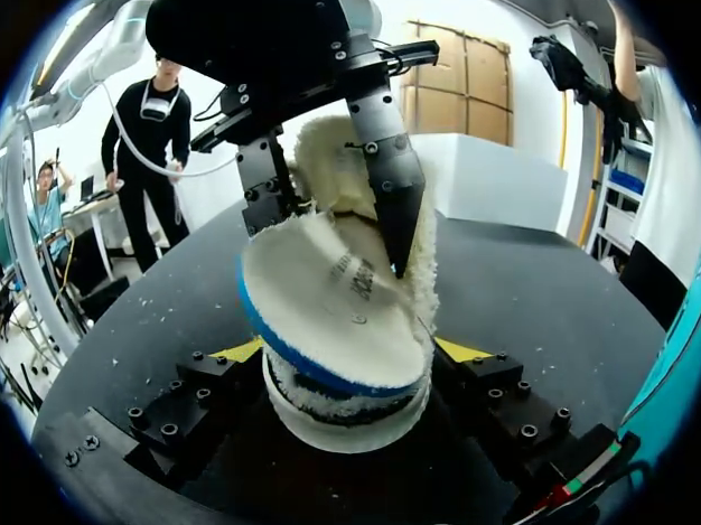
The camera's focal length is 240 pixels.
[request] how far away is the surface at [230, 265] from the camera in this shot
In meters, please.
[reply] 0.204
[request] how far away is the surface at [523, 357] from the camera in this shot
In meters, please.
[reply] 0.115
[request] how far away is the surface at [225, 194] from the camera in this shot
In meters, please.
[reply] 1.539
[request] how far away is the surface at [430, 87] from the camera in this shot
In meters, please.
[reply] 1.089
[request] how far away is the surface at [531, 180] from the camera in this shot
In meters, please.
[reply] 0.324
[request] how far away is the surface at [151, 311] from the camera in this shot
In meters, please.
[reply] 0.135
